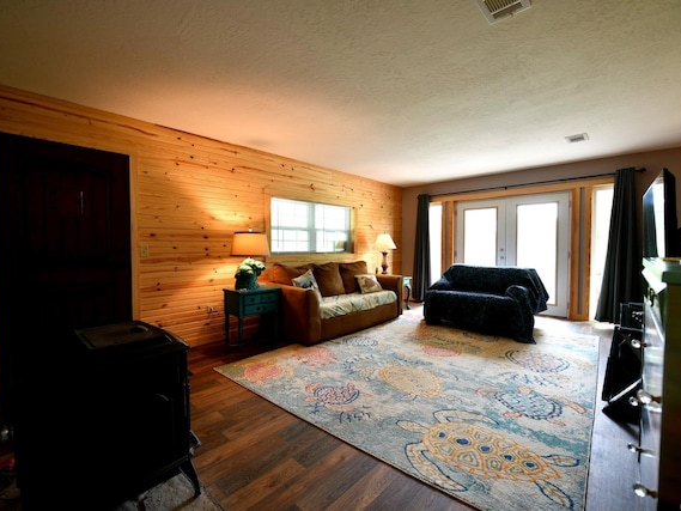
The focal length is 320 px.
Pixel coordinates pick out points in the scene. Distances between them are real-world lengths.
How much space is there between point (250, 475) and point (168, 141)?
10.4 ft

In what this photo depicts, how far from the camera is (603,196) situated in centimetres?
479

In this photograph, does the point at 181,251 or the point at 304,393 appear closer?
the point at 304,393

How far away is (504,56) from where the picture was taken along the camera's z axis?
2097 mm

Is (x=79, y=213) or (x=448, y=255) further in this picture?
(x=448, y=255)

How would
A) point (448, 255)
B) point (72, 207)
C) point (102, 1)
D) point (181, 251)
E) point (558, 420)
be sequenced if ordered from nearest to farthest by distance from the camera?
point (102, 1) < point (558, 420) < point (72, 207) < point (181, 251) < point (448, 255)

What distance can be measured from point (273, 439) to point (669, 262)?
6.97 feet

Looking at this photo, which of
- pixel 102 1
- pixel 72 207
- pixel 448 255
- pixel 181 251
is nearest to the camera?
pixel 102 1

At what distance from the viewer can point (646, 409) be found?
1.23 metres

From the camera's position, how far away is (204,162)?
3.58m

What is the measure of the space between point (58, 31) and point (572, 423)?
3910 millimetres

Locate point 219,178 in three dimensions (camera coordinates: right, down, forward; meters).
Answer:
(-1.43, -0.90, 3.72)

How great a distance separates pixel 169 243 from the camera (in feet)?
10.9

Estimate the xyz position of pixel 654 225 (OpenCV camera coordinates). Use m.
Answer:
(2.11, -0.20, 2.17)

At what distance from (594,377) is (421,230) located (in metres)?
3.93

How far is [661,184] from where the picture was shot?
68.7 inches

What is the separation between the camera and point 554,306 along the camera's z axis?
5.14 meters

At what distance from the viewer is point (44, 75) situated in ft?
7.39

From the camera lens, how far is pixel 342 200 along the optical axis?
5412 mm

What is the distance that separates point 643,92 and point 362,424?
11.1 feet

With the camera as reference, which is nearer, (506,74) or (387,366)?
(506,74)

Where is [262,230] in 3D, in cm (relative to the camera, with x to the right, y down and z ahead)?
(-104, -33, 418)

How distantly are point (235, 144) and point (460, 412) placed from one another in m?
3.61
